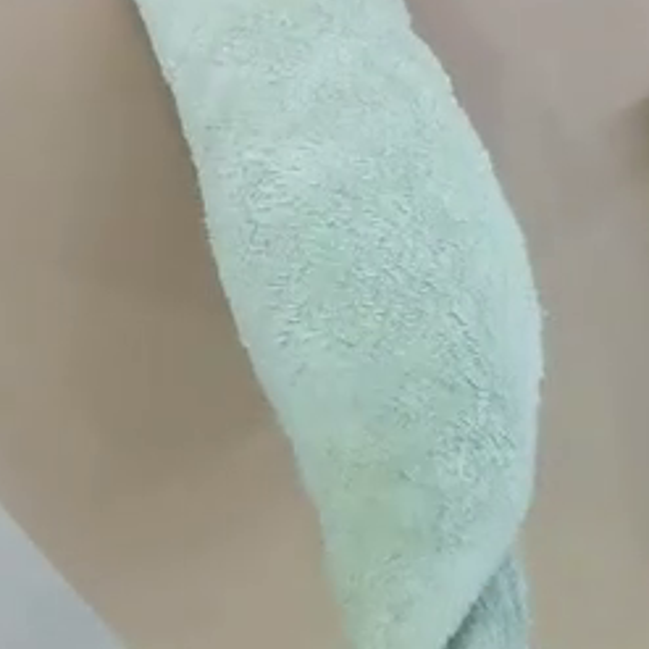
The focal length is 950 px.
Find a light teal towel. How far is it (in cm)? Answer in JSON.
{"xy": [369, 243], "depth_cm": 16.1}
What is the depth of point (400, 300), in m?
0.155
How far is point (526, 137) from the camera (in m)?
0.299
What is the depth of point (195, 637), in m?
0.356
